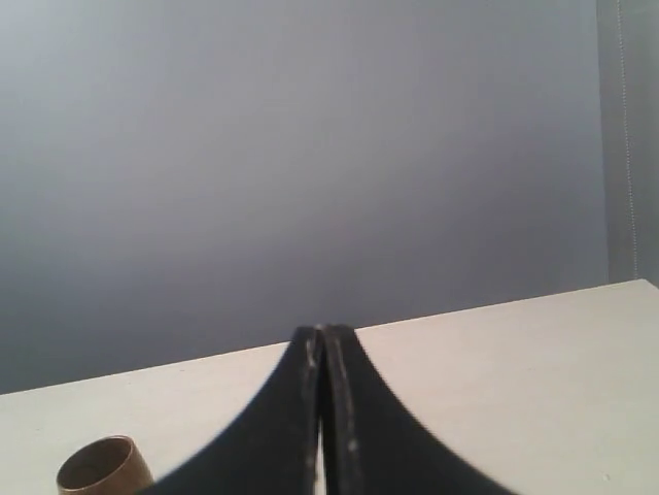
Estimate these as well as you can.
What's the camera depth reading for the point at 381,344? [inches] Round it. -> about 27 inches
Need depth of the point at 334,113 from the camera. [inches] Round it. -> about 34 inches
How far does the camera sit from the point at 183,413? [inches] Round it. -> about 25 inches
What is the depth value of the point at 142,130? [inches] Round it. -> about 34 inches
